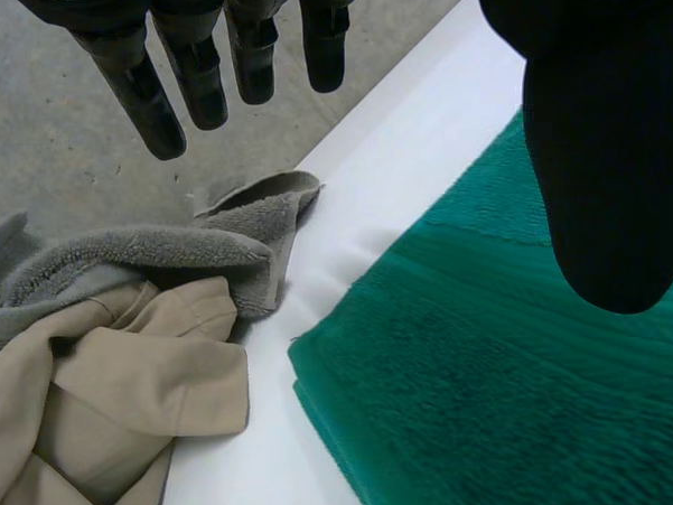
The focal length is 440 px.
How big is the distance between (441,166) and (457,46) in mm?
257

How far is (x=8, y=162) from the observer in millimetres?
490

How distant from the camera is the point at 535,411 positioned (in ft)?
0.408

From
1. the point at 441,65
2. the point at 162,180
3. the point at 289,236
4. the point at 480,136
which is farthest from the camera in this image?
the point at 162,180

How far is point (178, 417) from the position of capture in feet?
0.702

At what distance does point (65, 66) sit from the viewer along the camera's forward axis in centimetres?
49.3

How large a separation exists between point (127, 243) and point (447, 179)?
193 millimetres

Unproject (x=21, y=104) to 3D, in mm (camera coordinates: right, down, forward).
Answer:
(-350, -165, 485)

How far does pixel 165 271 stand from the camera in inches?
11.08

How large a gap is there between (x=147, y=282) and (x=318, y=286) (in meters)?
0.107

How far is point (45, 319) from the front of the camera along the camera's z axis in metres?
0.219

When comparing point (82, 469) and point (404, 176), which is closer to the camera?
point (82, 469)

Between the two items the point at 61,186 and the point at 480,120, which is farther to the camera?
the point at 61,186

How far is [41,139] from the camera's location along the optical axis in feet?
1.632

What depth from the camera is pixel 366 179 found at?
35.6 cm

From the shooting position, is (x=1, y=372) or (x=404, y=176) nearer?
(x=1, y=372)

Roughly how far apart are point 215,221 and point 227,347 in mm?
141

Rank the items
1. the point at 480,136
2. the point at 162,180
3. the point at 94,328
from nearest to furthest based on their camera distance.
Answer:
the point at 94,328, the point at 480,136, the point at 162,180

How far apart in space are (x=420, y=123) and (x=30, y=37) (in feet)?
1.437

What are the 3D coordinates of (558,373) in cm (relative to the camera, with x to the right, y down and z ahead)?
(6.5, 3.5, 12.8)

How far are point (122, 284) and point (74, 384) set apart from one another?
0.213 ft

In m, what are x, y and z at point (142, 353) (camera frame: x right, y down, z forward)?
(-0.097, 0.051, 0.220)

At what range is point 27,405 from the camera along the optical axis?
0.201m
